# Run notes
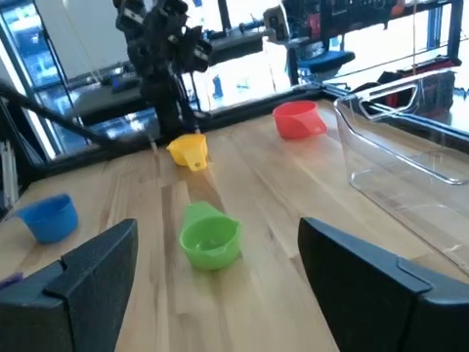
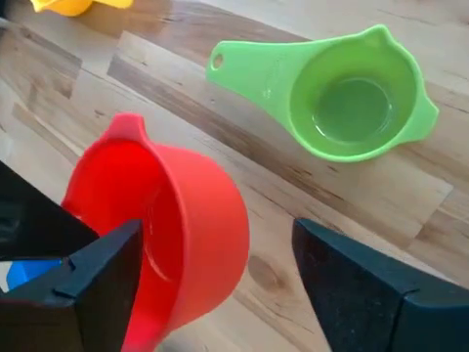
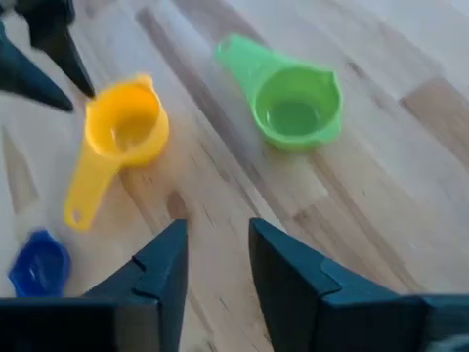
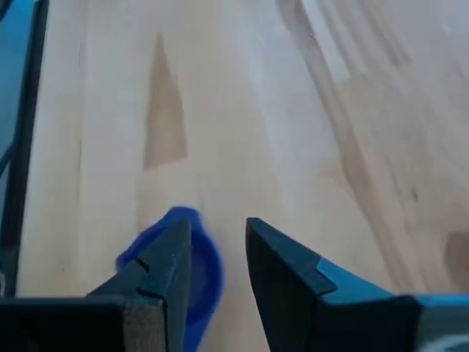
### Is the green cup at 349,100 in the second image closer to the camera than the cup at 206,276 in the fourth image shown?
nope

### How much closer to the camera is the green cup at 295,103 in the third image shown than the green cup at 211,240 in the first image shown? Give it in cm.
10.6

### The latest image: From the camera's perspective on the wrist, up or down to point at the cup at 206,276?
down

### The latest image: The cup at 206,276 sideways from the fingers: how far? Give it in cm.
0.4 left

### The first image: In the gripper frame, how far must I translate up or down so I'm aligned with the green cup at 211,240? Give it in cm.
14.7 down

